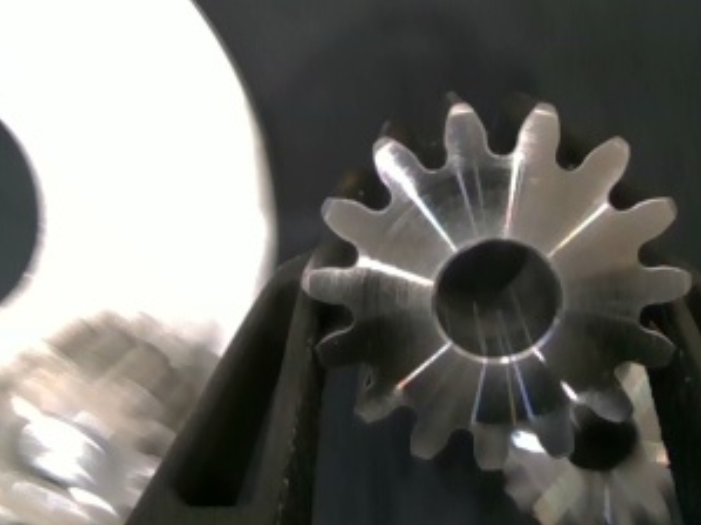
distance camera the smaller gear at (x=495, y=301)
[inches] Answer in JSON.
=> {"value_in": 4.0}
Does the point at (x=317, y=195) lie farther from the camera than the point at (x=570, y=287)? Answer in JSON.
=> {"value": true}
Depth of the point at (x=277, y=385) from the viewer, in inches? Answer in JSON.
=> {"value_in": 3.6}
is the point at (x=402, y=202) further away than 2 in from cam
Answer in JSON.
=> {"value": true}
